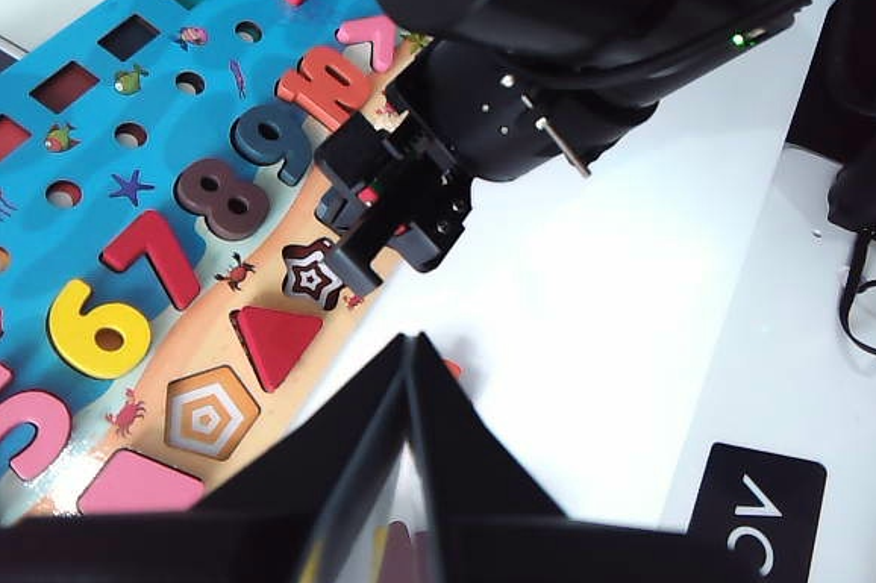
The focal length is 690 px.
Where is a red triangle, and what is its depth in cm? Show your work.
Position in the image: (275, 336)
Opposite edges: (248, 354), (322, 319)
Apparent size = sqrt((322 - 248)^2 + (354 - 319)^2) = 82 px
Physical size ≈ 4.0 cm
Distance = focal length * physical size / apparent size = 690 * 4.0 / 82 = 33.7 cm
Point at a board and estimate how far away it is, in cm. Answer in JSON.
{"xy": [153, 314], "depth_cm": 32.3}
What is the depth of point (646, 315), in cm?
41.1
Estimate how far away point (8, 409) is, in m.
0.28
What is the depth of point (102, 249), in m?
0.32
